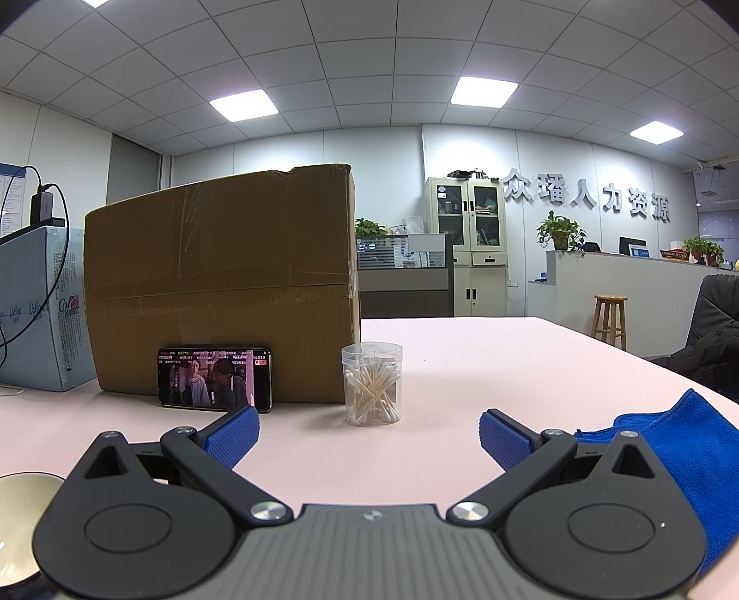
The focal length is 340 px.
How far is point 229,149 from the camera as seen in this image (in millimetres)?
3730

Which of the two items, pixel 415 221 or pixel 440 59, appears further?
pixel 415 221

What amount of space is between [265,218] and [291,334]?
141mm

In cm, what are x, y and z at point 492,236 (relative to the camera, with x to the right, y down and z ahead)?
(126.4, -97.4, 350.2)

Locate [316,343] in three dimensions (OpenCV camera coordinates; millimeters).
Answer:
(-69, 19, 397)

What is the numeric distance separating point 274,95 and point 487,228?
2598mm

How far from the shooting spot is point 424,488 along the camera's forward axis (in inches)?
9.37

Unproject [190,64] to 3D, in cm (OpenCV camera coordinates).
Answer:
(-144.1, -204.0, 181.2)

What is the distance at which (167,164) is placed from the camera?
139.72 inches

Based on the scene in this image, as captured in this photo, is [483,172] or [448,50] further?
[483,172]

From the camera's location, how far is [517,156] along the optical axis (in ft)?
11.65

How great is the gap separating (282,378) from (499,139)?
421.9 cm

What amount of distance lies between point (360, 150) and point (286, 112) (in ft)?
3.33

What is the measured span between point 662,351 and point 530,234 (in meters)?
2.02

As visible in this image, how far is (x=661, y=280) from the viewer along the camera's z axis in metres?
2.29

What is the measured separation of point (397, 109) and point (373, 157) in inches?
27.14

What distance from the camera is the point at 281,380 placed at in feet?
1.34

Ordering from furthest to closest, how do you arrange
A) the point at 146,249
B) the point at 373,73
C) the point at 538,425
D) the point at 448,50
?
the point at 373,73
the point at 448,50
the point at 146,249
the point at 538,425

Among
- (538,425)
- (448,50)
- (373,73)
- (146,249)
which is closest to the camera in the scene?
(538,425)

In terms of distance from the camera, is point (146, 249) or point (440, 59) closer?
point (146, 249)

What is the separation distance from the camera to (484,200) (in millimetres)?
3461

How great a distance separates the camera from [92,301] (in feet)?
1.28

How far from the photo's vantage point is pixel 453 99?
2.87 m
